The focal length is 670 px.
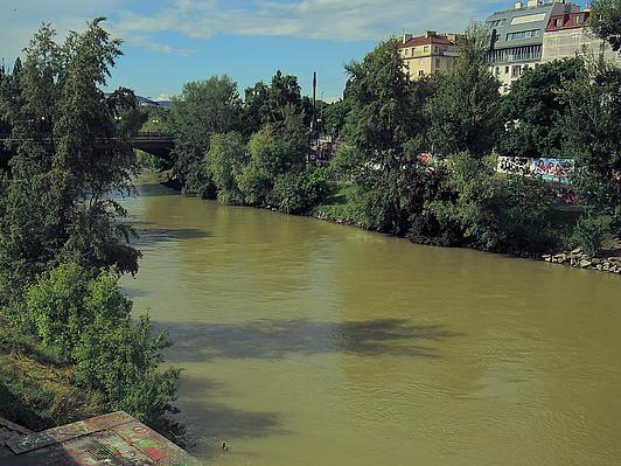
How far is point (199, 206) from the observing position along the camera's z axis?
7029 cm

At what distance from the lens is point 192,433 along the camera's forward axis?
17911 millimetres

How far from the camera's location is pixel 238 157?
6867 cm

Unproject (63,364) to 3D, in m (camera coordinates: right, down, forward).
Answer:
(-7.29, 3.91, 19.14)

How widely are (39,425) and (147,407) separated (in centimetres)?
254

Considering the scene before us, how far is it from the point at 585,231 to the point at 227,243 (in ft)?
75.1

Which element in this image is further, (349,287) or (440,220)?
(440,220)

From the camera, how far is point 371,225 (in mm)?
52842

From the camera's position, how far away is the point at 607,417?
20.3 m

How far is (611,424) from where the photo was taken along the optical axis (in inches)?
781

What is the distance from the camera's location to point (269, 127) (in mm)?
66828

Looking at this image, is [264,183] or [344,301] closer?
[344,301]

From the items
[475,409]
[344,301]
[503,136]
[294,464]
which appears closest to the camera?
[294,464]

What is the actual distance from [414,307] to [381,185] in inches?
836

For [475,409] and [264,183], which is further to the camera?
[264,183]

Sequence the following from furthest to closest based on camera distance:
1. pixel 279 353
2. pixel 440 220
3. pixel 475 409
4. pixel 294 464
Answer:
1. pixel 440 220
2. pixel 279 353
3. pixel 475 409
4. pixel 294 464

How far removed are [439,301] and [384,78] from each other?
2071 centimetres

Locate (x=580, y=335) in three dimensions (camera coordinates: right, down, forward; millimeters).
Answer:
(10810, 4132, 27825)

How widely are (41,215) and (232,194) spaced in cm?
4716

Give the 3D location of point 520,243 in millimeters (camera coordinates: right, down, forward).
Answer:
(13352, 673, 44002)

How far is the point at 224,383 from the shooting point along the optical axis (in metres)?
21.4

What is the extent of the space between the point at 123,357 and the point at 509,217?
32610 millimetres

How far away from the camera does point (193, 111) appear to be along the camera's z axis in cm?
7660
